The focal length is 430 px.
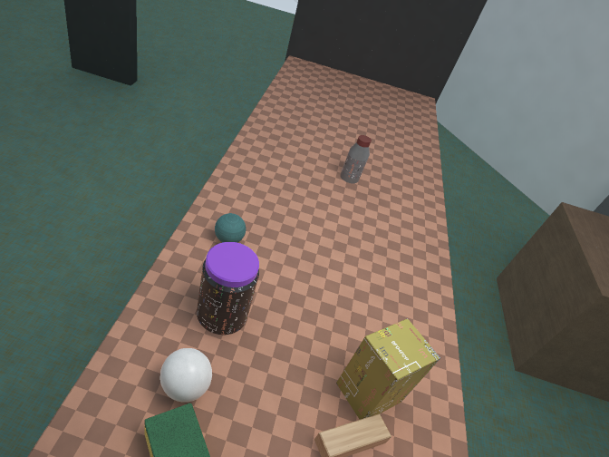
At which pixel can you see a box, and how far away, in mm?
[386, 368], 531 mm

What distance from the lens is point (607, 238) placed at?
177.2 cm

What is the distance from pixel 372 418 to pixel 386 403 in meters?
0.027

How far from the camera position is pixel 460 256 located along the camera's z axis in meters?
2.292

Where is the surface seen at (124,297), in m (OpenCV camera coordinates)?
(-0.688, 0.266, 1.589)

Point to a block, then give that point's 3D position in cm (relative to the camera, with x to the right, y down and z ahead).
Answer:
[352,437], at (6.1, 26.7, 55.6)

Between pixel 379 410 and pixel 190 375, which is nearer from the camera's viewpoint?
pixel 190 375

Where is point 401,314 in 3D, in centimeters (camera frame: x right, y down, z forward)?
(16.7, 14.9, 76.6)

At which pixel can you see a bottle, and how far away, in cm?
(356, 160), 98.1 cm

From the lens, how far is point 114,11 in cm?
245.4

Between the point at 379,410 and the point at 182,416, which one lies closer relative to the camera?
the point at 182,416

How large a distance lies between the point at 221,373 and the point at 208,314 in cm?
8.4

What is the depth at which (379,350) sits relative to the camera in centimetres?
54.2

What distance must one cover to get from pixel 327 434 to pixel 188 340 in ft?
0.759

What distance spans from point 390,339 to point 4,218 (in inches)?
70.92

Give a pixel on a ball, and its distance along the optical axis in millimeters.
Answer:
(230, 228), 742 millimeters

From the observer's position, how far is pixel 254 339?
2.132 ft

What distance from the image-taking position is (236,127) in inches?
105.71

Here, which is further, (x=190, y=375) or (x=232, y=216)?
(x=232, y=216)

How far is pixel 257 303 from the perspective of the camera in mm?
701

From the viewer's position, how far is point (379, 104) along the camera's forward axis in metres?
1.387
